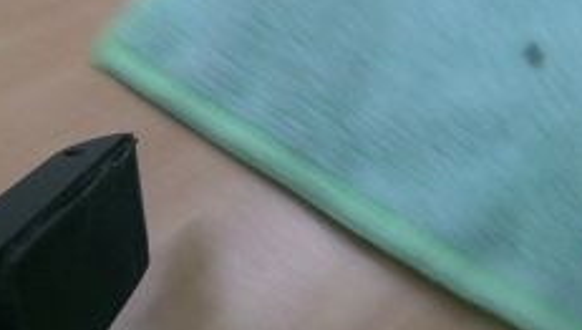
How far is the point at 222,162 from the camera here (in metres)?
0.124

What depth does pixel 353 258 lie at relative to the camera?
11.3 centimetres

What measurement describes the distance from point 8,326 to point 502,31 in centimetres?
12.0

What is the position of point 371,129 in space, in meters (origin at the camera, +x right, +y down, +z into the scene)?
(0.019, -0.008, 0.124)

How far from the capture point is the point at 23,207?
0.074m

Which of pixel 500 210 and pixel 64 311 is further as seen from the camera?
pixel 500 210

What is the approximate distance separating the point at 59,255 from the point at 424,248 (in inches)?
2.74

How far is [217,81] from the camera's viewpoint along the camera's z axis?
0.133 m

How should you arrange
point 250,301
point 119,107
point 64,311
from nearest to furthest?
1. point 64,311
2. point 250,301
3. point 119,107

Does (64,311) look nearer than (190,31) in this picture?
Yes

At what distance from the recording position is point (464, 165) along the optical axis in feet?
0.390

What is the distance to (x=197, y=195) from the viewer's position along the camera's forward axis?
12.2 centimetres

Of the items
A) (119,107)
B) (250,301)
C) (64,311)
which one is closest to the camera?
(64,311)

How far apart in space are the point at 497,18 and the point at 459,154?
4.0cm

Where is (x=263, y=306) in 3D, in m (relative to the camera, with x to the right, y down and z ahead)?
(-0.005, 0.028, 0.111)

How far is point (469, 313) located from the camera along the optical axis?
0.106m

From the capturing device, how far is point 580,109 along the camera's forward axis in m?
0.122

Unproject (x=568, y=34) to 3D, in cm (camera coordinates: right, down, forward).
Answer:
(6.9, -3.3, 13.0)

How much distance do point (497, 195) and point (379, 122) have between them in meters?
0.031

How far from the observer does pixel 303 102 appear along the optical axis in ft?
0.422

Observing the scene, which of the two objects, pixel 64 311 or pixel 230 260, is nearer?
pixel 64 311

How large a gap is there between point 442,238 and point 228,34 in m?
0.072

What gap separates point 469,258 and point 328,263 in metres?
0.029
